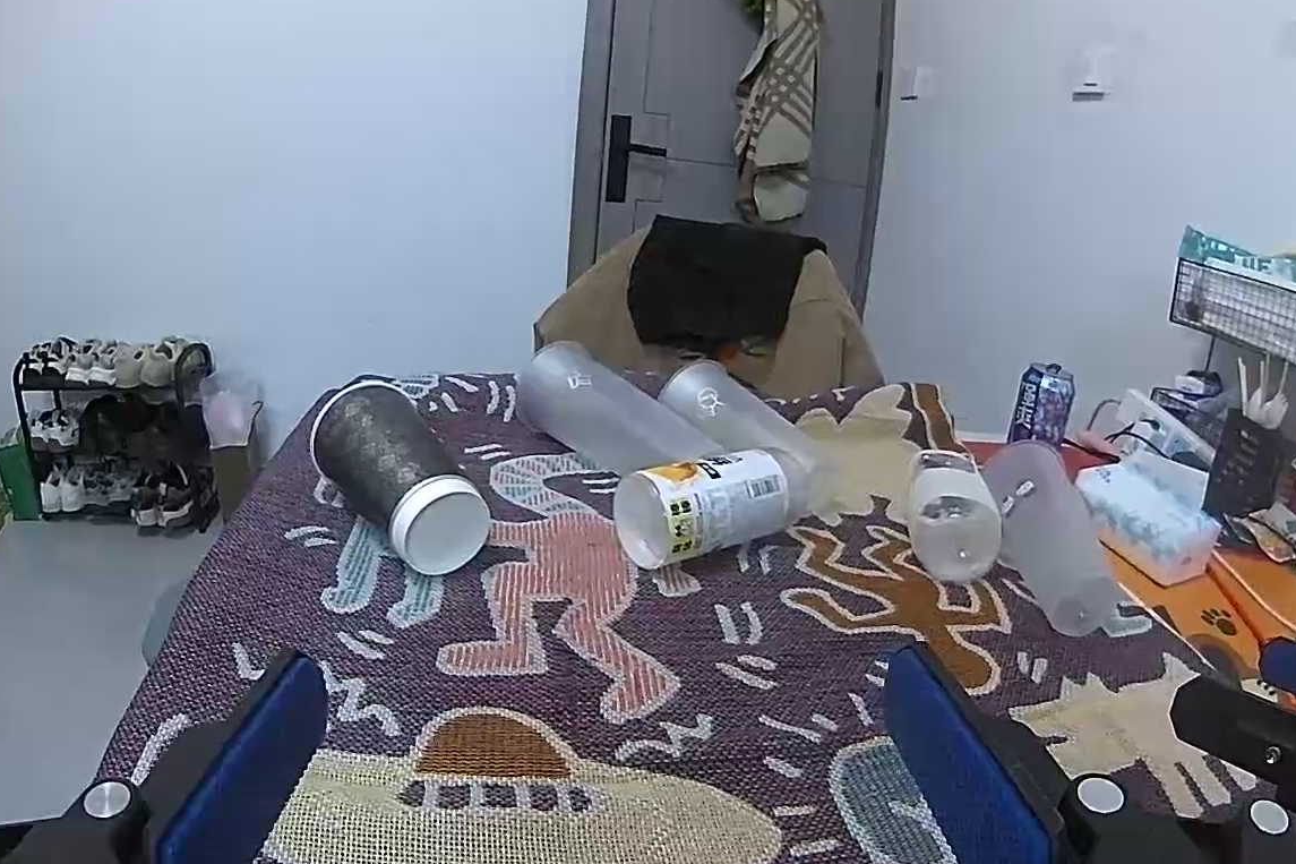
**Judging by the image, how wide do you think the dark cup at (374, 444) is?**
72 millimeters.

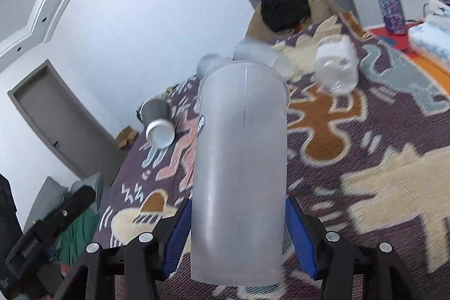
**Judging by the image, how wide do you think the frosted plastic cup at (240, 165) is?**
59 millimeters.

